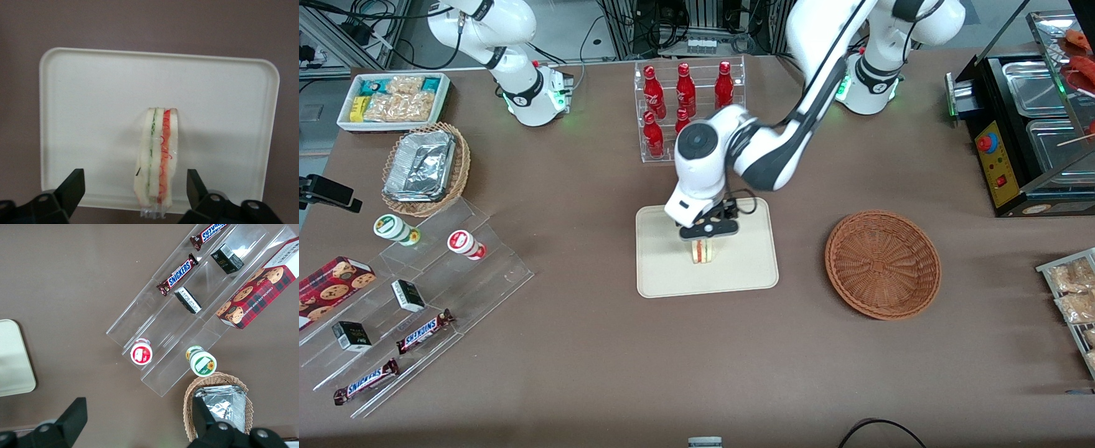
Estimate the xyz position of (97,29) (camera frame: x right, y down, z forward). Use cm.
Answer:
(-8.5, -13.6, 28.9)

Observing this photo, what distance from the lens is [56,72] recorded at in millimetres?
296

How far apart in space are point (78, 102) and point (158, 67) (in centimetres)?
14.4

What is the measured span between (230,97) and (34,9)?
0.34 m

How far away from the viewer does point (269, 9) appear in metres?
0.28

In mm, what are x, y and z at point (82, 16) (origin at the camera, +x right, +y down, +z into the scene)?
(-109, -156, 287)

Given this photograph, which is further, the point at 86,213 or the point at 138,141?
the point at 86,213

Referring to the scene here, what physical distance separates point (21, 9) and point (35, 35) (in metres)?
0.04

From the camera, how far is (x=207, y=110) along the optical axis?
29.6cm

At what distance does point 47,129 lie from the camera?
0.31 m

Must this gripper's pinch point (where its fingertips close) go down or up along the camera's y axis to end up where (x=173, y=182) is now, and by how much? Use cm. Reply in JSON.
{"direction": "down", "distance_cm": 6.4}

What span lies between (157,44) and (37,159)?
0.29 metres

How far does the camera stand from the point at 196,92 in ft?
0.96

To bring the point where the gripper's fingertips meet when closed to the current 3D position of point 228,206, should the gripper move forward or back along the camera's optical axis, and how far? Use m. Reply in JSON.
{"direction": "back", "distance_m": 0.061}

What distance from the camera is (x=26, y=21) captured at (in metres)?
0.29

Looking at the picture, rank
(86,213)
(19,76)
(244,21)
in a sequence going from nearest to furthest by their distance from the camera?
(244,21), (19,76), (86,213)

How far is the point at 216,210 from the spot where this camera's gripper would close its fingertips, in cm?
8.4

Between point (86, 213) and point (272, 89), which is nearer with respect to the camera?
point (272, 89)

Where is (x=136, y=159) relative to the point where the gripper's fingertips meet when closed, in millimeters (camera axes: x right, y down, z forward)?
(-12, 25, 147)

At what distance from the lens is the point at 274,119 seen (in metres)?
0.30

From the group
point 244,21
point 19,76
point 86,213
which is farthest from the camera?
point 86,213

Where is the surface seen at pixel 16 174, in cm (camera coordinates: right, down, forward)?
(-24.0, 10.7, 32.2)

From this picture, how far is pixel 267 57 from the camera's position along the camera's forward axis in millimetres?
285

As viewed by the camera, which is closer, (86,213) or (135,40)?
(135,40)

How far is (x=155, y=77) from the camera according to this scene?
293mm

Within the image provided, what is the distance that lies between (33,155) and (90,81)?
16.7 centimetres

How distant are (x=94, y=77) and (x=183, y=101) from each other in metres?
0.15
